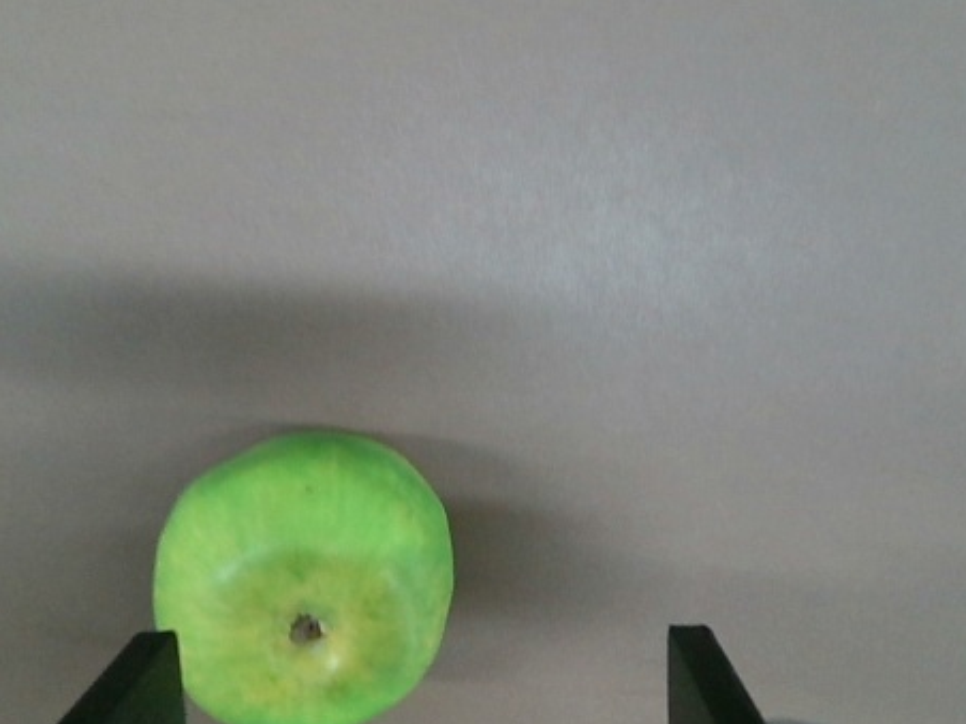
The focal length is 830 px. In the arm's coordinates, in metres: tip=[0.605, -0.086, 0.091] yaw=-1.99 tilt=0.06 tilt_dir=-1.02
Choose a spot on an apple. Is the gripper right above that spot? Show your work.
Apple: at (306, 569)
Going straight down, the gripper lands at: (429, 566)
Gap right in the picture ≈ -0.028 m
Gap up in the picture ≈ 0.005 m
Picture right, in the arm's axes = (cos(yaw), sin(yaw)) = (cos(-1.99), sin(-1.99)) = (-0.407, -0.913)
Picture up, in the arm's axes = (-sin(yaw), cos(yaw)) = (0.913, -0.407)
Move = gap right × picture right + gap up × picture up = -0.028 × (-0.407, -0.913) + 0.005 × (0.913, -0.407) = (0.016, 0.024) m
Target = tip + move = (0.605, -0.086) + (0.016, 0.024) = (0.621, -0.062) m
Length of the move = √(0.016² + 0.024²) = 0.029 m
Lined up (within 0.02 m)? 0.029 ≥ 0.02, so no
